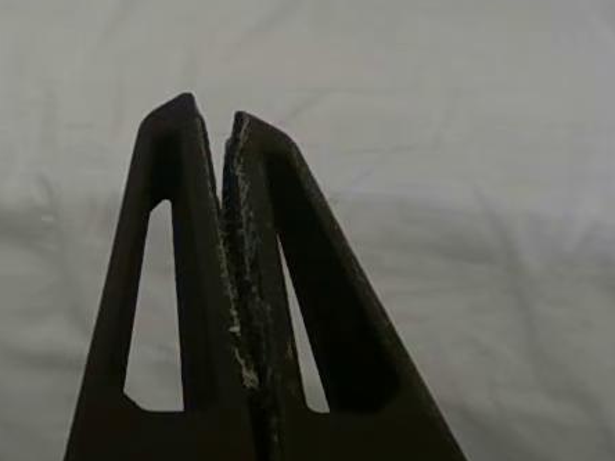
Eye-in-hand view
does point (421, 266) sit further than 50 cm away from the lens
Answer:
nope
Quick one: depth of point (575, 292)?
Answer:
27.4 cm
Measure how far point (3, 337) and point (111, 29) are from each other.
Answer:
10.3 cm
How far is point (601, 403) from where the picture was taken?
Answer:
28.7 cm
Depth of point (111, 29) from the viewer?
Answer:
26.7 cm
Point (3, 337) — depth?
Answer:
27.2 cm
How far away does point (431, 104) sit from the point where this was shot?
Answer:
26.8 cm
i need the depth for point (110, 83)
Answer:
25.8 cm
